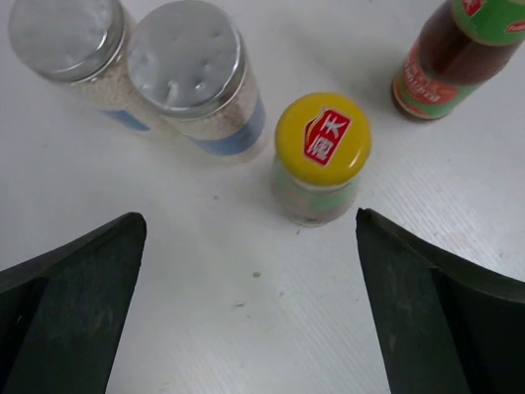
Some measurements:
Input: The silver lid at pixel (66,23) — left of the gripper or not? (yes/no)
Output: Yes
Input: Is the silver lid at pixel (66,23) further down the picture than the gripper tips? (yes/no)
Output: No
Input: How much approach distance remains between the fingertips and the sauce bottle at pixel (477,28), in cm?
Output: Around 9.3 centimetres
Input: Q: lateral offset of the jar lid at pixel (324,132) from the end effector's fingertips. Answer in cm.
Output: Right by 2.6 centimetres
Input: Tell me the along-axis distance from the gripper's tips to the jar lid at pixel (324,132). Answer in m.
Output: Around 0.013 metres
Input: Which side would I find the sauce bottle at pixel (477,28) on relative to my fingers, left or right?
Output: Right
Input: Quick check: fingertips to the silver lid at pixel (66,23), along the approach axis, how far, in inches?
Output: Around 4.0 inches
